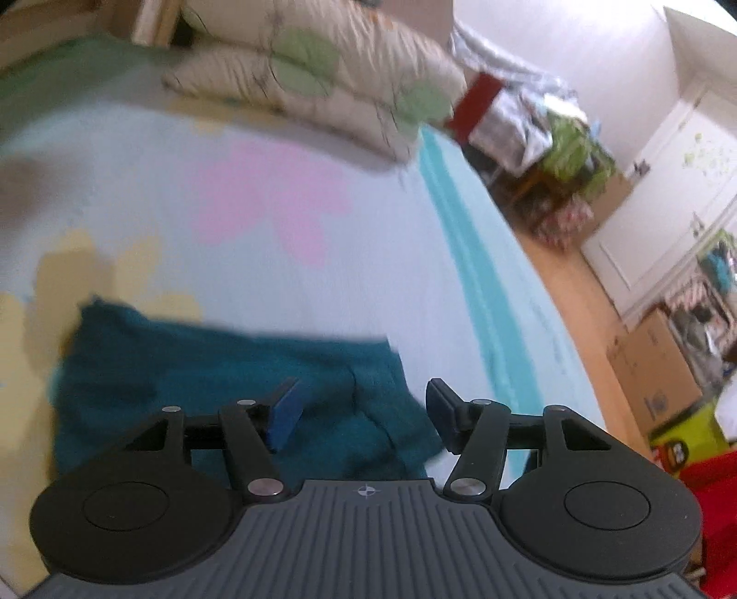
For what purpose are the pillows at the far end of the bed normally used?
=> Supporting the head during sleep
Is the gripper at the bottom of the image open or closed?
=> Open
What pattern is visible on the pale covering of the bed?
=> The pale covering bears large flower shapes in pink and yellow.
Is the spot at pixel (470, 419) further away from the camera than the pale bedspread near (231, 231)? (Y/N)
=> N.
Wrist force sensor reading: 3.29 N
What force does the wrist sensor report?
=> The wrist sensor reports a force of 3.29 N.
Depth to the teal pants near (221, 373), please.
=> 26.2 cm.
